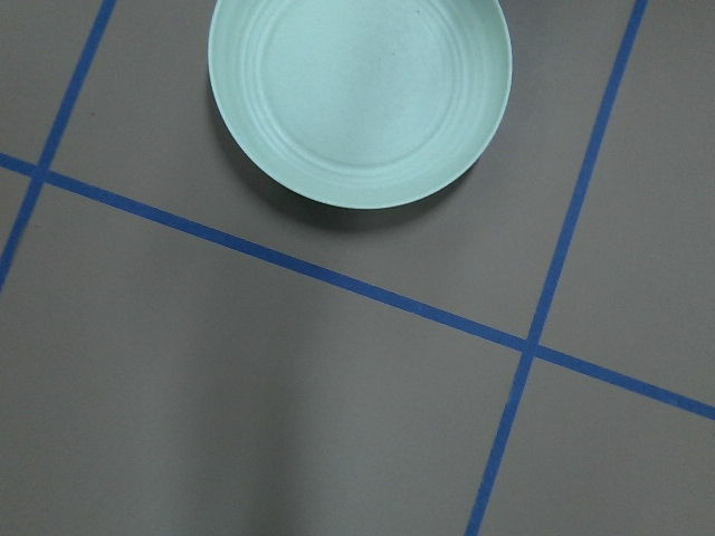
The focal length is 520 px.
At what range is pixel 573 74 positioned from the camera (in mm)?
428

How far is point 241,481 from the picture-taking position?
0.397m

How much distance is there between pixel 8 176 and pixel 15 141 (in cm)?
2.9

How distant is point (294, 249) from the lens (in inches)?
16.06

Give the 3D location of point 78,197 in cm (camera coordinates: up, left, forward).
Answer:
(5.4, 21.8, 40.1)

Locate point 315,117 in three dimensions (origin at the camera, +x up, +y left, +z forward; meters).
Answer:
(0.117, 0.033, 0.408)

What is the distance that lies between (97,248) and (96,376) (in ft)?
0.325

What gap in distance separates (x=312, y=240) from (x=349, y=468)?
0.593 feet

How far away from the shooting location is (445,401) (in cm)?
40.8

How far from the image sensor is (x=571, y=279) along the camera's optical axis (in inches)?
16.47

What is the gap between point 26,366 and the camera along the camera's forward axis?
15.47 inches

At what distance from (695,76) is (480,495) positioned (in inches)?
15.40

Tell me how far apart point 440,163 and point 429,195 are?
29 millimetres

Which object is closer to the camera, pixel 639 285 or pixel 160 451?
pixel 160 451

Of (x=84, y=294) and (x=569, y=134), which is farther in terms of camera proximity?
(x=569, y=134)

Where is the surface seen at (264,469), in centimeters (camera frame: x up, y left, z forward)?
(-15.7, 7.2, 39.8)

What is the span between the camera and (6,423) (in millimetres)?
390

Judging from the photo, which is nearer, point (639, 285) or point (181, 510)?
point (181, 510)

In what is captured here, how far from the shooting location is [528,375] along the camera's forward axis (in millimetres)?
412

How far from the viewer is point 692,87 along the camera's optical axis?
1.421 ft

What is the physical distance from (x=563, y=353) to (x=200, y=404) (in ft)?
0.952
